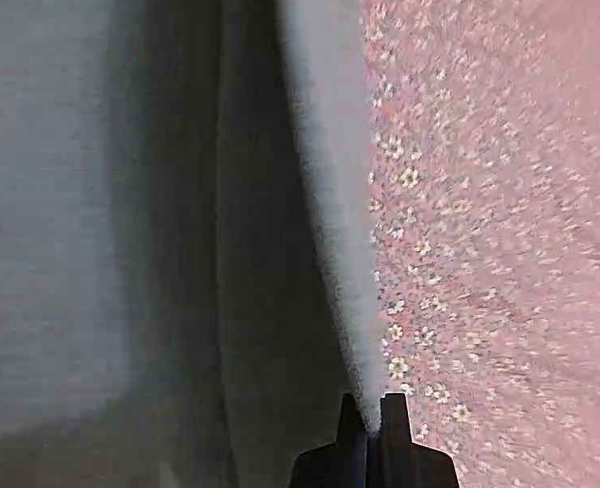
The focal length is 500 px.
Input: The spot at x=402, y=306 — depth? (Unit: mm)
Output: 244 millimeters
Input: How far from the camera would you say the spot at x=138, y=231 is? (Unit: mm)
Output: 183 millimeters
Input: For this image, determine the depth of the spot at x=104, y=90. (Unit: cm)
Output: 18.2 centimeters
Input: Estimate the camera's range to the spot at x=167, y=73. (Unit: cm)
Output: 19.5 centimeters
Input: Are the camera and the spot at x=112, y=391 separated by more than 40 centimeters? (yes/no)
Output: no
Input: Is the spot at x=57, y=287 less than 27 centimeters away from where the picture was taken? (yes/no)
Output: yes
